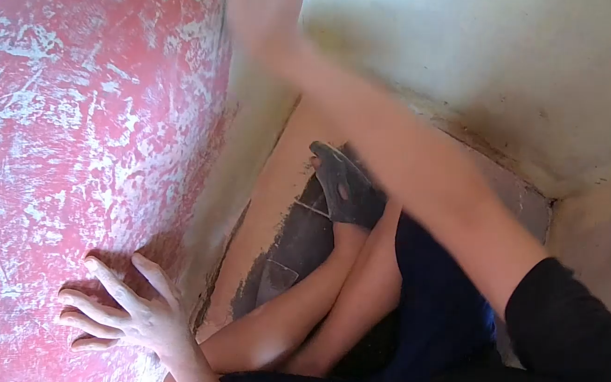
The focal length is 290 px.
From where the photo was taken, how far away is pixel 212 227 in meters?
0.46

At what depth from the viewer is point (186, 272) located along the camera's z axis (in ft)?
1.37

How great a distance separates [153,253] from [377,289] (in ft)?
1.07

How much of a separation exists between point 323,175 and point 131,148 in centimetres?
34.2

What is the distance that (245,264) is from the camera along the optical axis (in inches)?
22.48

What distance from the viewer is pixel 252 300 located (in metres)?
0.56

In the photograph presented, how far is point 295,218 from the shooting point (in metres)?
0.59

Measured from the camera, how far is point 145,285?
312 mm

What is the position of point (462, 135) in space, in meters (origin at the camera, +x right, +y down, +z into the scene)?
(0.349, -0.130, 0.565)

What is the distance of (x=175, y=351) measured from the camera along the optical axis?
0.28m

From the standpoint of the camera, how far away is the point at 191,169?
33.8 centimetres

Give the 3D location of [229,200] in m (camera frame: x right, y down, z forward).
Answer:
(-0.132, 0.016, 0.489)

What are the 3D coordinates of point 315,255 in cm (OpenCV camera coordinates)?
(2.0, 12.8, 56.5)

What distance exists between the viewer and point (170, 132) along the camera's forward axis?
270mm

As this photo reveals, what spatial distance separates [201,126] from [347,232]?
1.003 ft

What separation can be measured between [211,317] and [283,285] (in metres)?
0.17

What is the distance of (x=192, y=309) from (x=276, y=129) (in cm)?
38.9
